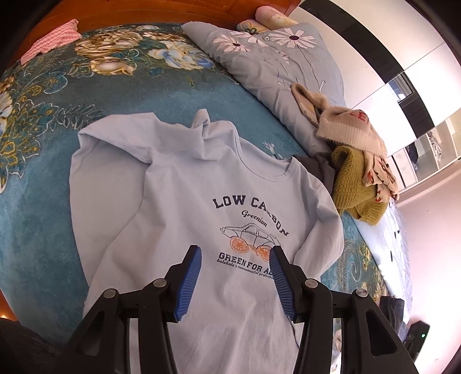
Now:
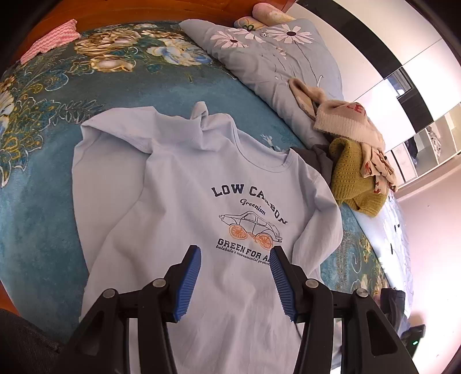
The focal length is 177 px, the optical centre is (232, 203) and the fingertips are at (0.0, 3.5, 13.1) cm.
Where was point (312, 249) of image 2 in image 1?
[313, 260]
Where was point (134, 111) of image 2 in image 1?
[133, 118]
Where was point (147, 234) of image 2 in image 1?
[147, 249]
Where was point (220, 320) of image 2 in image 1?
[220, 333]
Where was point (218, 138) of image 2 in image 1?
[220, 147]
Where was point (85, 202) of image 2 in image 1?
[83, 214]
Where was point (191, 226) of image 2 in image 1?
[192, 239]
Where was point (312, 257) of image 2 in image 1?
[313, 268]
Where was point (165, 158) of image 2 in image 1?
[165, 169]
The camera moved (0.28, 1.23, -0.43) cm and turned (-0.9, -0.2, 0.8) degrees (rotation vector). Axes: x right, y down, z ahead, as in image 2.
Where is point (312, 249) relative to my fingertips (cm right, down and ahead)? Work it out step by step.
Same point in image 1: (313, 260)
Lens distortion: too large to triangulate
Depth ≈ 26.6 cm
Right of the camera ≈ 13.2 cm
Down from the camera ≈ 7.7 cm
From the fingertips = (right, down, depth) − fingertips = (13.2, 7.7, 26.6) − (0.0, 3.5, 13.1) = (13.2, 4.2, 13.5) cm
Between the fingers? no
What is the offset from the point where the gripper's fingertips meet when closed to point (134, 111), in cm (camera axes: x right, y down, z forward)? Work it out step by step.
Same point in image 1: (133, 118)
Lens distortion: too large to triangulate
Depth ≈ 18.0 cm
Right of the camera ≈ -12.7 cm
Down from the camera ≈ -11.8 cm
From the fingertips = (right, down, depth) − fingertips = (-12.7, -11.8, 18.0) − (0.0, 3.5, 13.1) = (-12.7, -15.3, 4.9) cm
Between the fingers? no
